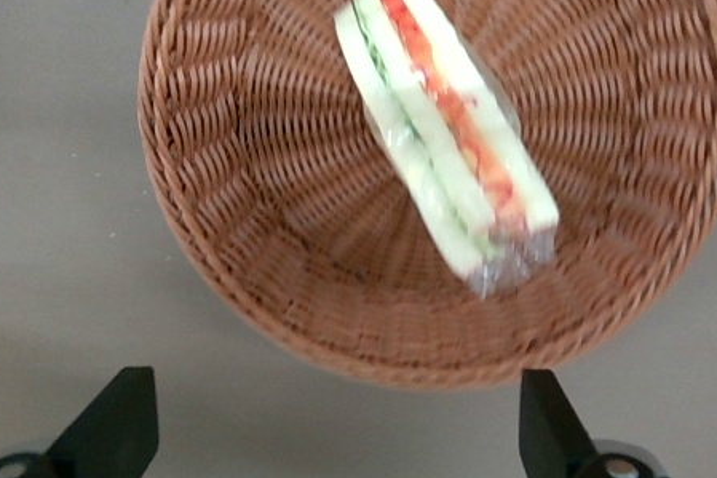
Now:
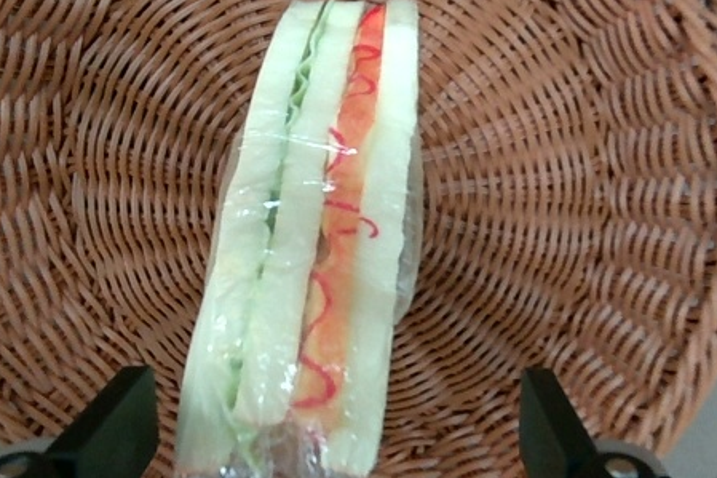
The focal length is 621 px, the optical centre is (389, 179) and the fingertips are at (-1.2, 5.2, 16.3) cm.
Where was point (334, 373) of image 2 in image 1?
[504, 181]
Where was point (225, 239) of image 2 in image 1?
[401, 160]
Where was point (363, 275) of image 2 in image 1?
[487, 128]
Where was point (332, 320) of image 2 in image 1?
[485, 159]
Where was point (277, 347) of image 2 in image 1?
[468, 188]
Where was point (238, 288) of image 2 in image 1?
[426, 176]
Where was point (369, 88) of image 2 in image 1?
[414, 30]
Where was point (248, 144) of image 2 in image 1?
[373, 107]
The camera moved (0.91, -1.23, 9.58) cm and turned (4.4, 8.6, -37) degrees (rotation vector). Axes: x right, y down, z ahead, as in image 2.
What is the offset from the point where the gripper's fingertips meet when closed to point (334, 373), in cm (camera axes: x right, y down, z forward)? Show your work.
Same point in image 1: (504, 181)
Lens distortion: small
Corrected for the turn = (504, 181) rotated by (-4.4, -8.6, 37) degrees = (377, 265)
Shift in y = 265 - 373 = -108 px
Pixels from centre = 265 - 179 = 86 px
Depth = (focal length · move down - pixels from centre · move ahead) / shift = (621 · (-1.23) - 86 · 9.58) / (-108) = (-763.83 - 823.88) / (-108) = -1587.71 / (-108) = 14.7 cm
Right of the camera = (x - centre x) · depth / focal length = (334 - 389) · 14.7 / 621 = -1.3 cm
Down from the camera = (y - centre y) · depth / focal length = (373 - 179) · 14.7 / 621 = 4.6 cm
From the fingertips = (right, down, depth) - fingertips = (-1.3, 4.6, 14.7) - (-1.2, 5.2, 16.3) = (-0.1, -0.6, -1.6) cm
Between the fingers? yes
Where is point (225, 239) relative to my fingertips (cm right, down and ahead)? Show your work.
Same point in image 1: (401, 160)
Lens distortion: small
Corrected for the turn = (401, 160) rotated by (-4.4, -8.6, 37) degrees = (308, 186)
Shift in x = 308 - 225 = 83 px
Pixels from centre = 308 - 389 = -81 px
Depth = (focal length · move right - pixels from centre · move ahead) / shift = (621 · 0.91 - (-81) · 9.58) / 83 = (565.11 - (-775.98)) / 83 = 1341.09 / 83 = 16.2 cm
Right of the camera = (x - centre x) · depth / focal length = (225 - 389) · 16.2 / 621 = -4.3 cm
Down from the camera = (y - centre y) · depth / focal length = (239 - 179) · 16.2 / 621 = 1.6 cm
From the fingertips = (right, down, depth) - fingertips = (-4.3, 1.6, 16.2) - (-1.2, 5.2, 16.3) = (-3.1, -3.6, -0.1) cm
Between the fingers? no
